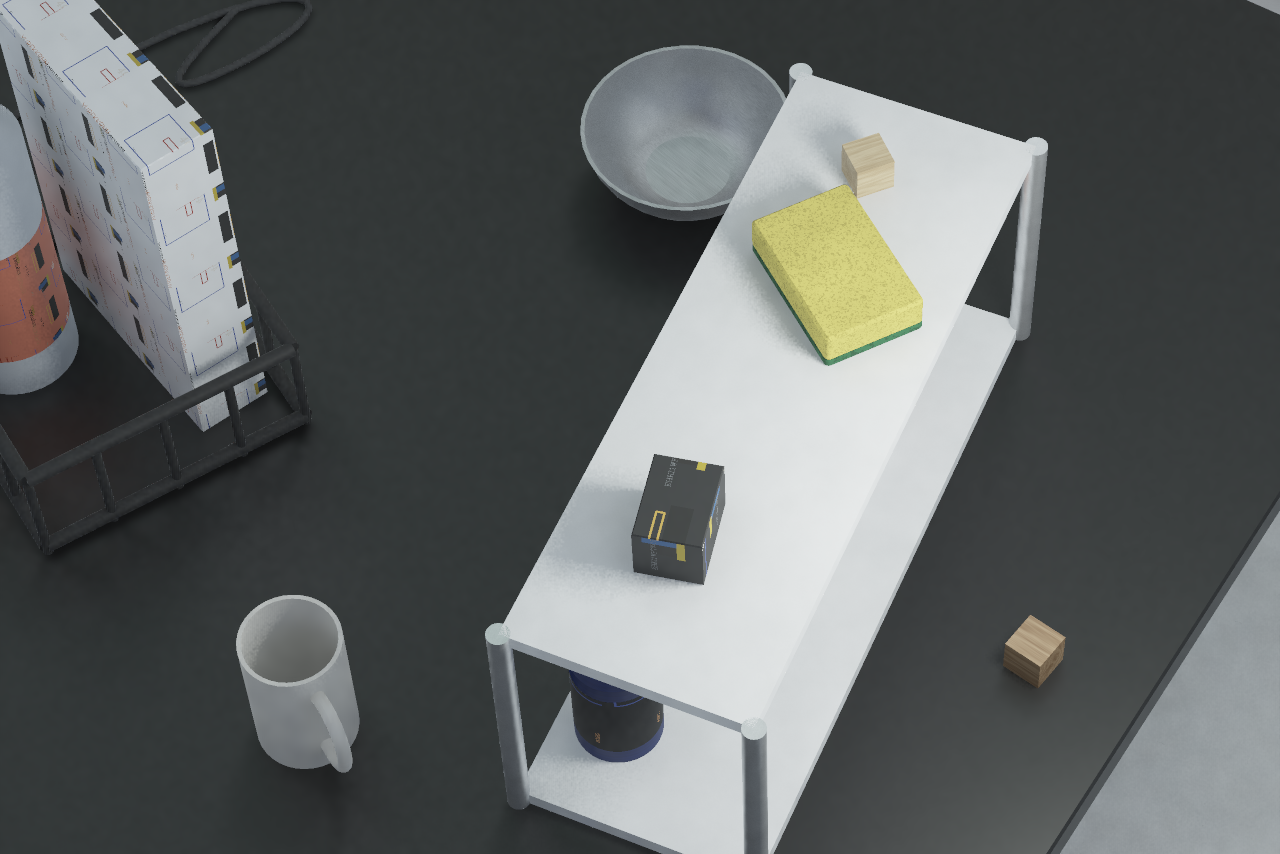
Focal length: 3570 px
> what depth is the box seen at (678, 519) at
221 centimetres
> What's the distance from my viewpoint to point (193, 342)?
249 centimetres
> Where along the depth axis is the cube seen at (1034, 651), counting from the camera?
241 centimetres
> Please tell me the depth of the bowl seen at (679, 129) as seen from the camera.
270 centimetres
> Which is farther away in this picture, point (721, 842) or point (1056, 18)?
point (1056, 18)
